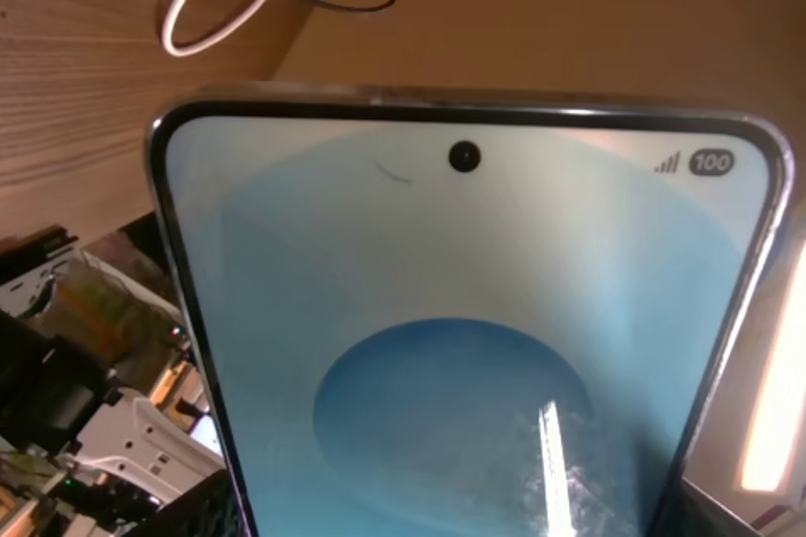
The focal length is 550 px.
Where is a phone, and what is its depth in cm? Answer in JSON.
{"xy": [467, 262], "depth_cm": 6.6}
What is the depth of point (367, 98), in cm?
5.8
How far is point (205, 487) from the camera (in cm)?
8.2
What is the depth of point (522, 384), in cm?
7.4
